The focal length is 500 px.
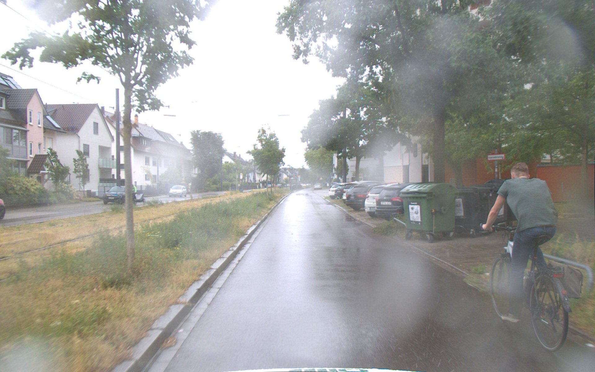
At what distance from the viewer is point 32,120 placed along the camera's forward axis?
148 feet

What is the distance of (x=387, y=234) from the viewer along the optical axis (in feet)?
50.4

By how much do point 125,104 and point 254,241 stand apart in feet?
22.6

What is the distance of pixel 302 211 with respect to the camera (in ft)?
90.8

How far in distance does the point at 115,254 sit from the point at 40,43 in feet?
9.67

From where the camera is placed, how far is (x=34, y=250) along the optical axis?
13.0 meters

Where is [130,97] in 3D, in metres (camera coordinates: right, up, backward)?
(-2.56, 1.21, -7.47)

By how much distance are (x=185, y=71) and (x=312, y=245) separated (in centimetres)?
606

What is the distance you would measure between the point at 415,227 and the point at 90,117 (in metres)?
55.2

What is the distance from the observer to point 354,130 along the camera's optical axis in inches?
1563

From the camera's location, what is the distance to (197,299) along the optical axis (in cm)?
663

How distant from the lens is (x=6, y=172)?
3383cm

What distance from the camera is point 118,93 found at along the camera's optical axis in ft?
24.7

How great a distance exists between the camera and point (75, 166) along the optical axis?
186 ft

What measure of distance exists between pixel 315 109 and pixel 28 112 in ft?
83.5

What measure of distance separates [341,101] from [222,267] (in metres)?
32.4

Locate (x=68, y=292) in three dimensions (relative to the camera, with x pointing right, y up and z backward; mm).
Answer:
(-3321, -1473, -7091)

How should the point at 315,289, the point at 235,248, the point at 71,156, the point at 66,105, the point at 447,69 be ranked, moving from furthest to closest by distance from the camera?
the point at 66,105 > the point at 71,156 > the point at 447,69 > the point at 235,248 > the point at 315,289

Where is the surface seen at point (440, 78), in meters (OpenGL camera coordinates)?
(4.17, 3.00, -15.04)

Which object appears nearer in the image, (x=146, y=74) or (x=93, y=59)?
(x=93, y=59)

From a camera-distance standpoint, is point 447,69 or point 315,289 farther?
point 447,69

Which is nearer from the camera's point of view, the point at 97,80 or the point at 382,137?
the point at 97,80

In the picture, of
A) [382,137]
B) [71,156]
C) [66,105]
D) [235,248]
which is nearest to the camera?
[235,248]
